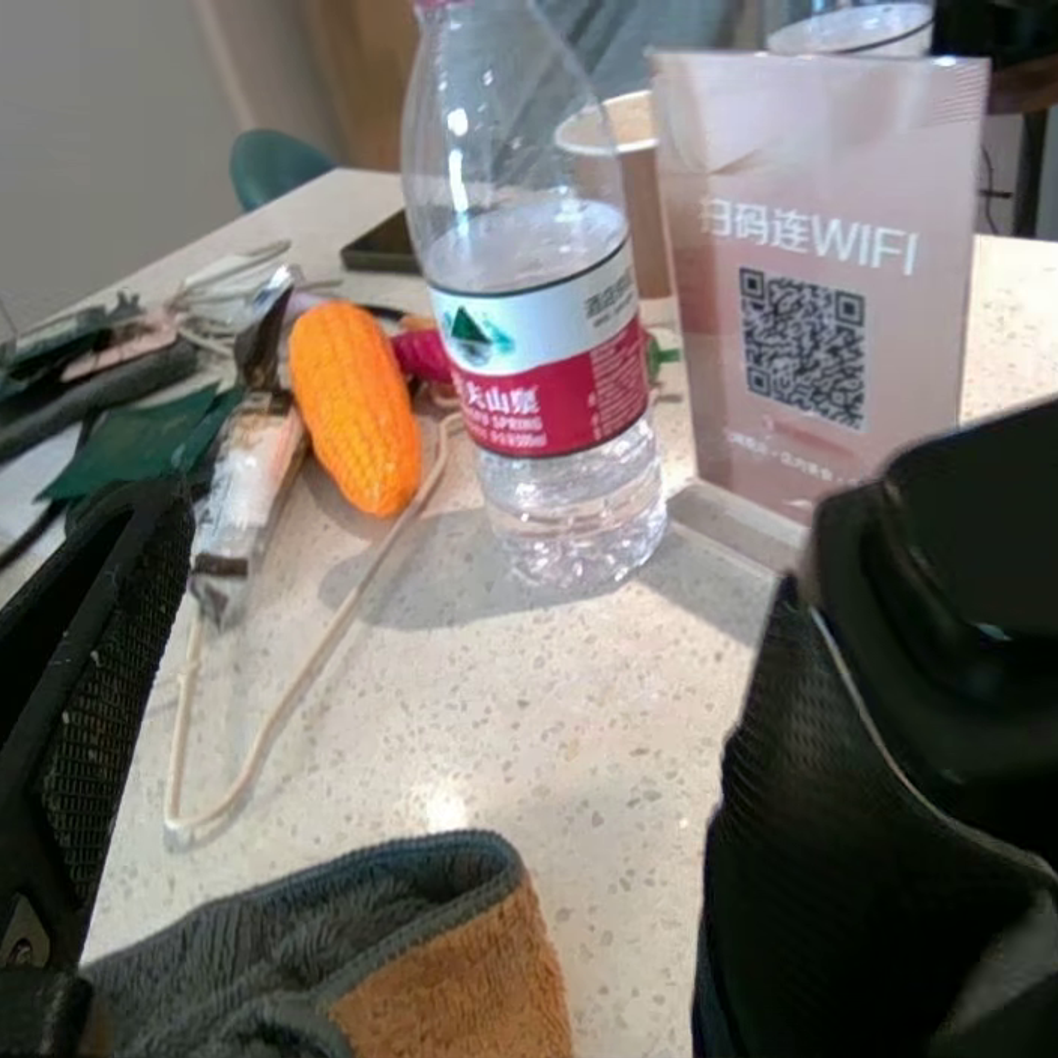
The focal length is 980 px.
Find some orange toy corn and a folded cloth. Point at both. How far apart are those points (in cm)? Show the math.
Orange toy corn: pixel (356, 403), depth ≈ 40.8 cm
Folded cloth: pixel (371, 977), depth ≈ 20.8 cm
Gap across the image ≈ 15.6 cm
Depth gap = 40.8 − 20.8 = 20.0 cm
Straight-line distance = √(gap across the image² + depth gap²) = √(15.6² + 20.0²) = 25.4 cm
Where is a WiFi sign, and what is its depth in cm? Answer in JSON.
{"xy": [816, 271], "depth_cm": 26.9}
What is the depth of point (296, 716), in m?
0.330
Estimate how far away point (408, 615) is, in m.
0.357
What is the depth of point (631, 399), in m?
0.308
